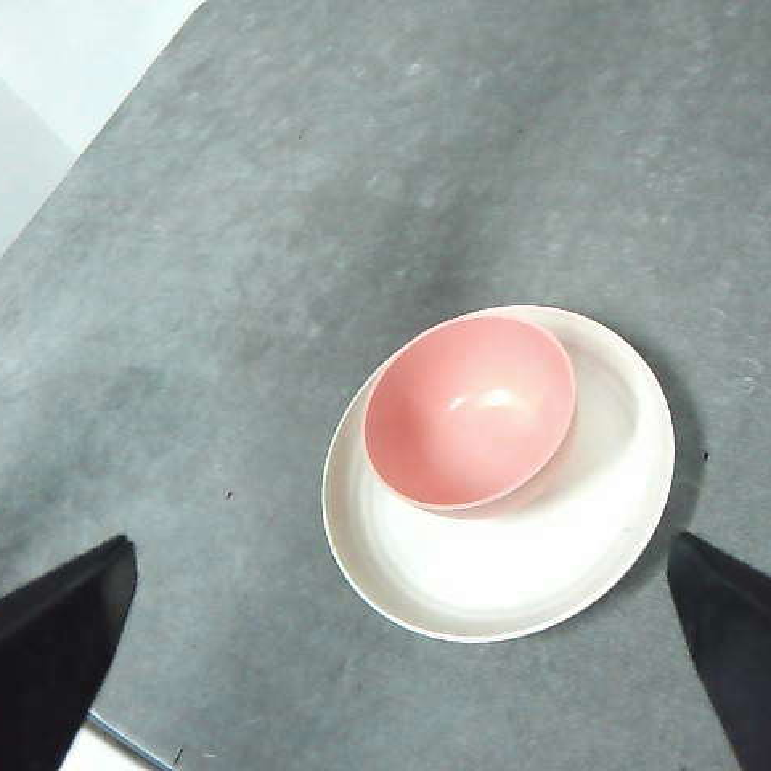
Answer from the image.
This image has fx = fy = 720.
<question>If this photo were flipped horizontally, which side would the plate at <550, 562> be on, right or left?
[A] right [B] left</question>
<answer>B</answer>
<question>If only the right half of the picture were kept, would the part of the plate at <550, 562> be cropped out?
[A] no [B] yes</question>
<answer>A</answer>
